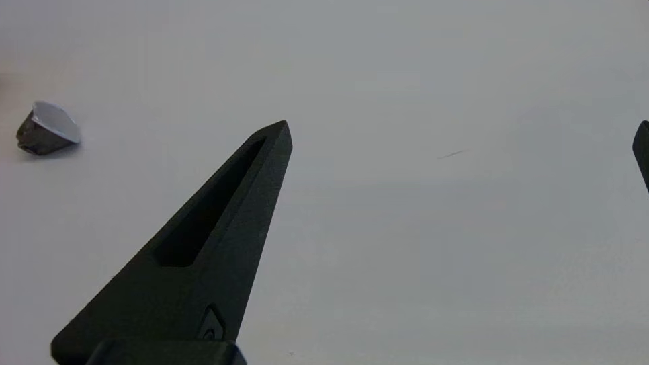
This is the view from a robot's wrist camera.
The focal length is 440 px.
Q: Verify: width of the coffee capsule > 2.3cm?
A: Yes.
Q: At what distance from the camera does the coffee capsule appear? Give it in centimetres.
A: 33.9cm.
